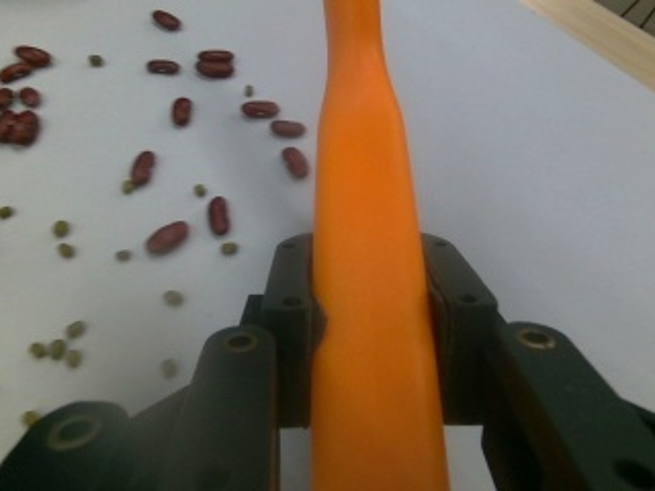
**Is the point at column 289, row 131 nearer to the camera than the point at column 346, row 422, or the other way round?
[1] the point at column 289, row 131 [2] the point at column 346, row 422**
[2]

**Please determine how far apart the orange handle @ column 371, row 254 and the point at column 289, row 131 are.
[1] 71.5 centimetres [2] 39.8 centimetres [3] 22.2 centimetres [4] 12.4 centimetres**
[4]

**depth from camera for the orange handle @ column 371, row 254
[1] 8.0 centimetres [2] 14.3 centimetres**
[1]

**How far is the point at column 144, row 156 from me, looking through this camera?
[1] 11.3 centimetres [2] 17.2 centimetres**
[2]

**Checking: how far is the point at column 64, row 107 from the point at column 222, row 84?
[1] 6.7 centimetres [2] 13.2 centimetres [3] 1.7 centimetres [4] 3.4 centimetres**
[1]

